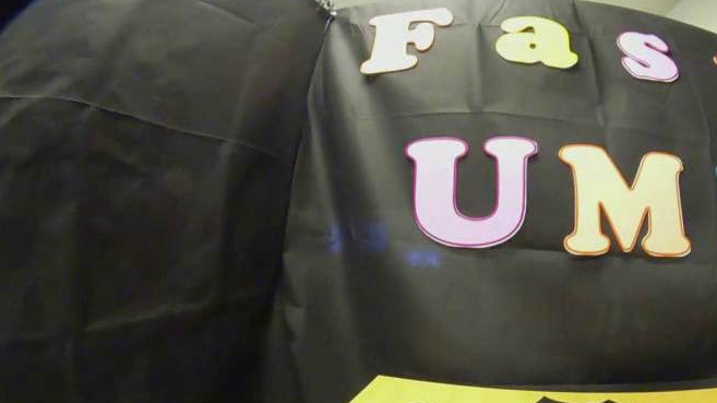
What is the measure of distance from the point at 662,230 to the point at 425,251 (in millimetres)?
589

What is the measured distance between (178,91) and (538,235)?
836mm

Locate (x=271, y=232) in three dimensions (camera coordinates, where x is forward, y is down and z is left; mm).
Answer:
(855, 80, 222)

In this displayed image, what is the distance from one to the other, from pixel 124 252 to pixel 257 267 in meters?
0.364

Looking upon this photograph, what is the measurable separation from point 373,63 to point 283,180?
0.482 metres

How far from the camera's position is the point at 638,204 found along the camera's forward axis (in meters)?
0.609

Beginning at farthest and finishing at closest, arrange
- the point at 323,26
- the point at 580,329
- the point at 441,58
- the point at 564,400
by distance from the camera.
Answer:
1. the point at 323,26
2. the point at 441,58
3. the point at 580,329
4. the point at 564,400

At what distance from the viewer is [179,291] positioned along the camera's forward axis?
0.574 m

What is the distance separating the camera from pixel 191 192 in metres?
0.632

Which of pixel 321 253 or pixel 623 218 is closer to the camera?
pixel 623 218

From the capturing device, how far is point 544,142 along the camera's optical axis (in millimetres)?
729

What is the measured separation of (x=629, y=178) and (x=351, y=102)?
76.7 cm

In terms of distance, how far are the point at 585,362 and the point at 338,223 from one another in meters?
0.746

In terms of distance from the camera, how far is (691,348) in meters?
0.461

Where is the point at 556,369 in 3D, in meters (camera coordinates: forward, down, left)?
(0.596, 0.414, -0.445)

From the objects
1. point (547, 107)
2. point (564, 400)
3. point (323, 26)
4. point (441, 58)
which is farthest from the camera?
point (323, 26)

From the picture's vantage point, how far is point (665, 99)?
0.631 meters

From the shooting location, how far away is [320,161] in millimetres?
984

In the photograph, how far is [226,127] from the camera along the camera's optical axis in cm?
72.7

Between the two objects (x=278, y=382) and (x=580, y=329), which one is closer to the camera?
(x=580, y=329)

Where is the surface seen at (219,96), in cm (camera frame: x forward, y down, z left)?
(70.6, -28.1, 31.2)

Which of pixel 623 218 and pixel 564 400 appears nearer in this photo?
pixel 564 400

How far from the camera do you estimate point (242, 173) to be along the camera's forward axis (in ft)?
2.539
